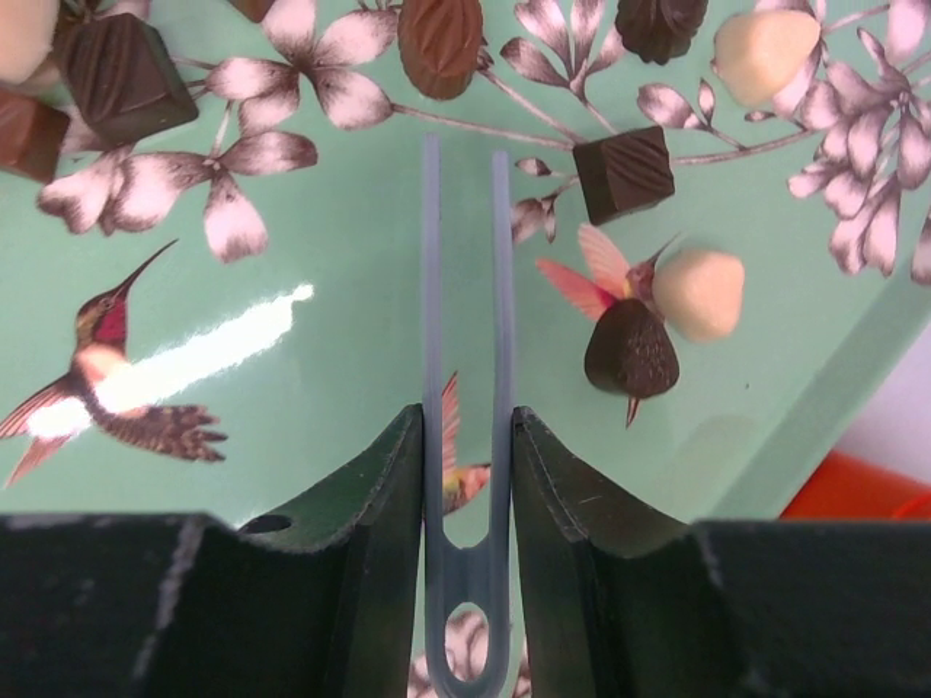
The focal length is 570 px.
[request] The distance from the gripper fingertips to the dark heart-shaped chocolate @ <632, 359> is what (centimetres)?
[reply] 6.6
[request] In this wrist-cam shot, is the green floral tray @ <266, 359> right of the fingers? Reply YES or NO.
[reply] NO.
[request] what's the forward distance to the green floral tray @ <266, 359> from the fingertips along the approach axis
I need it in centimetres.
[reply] 2.7
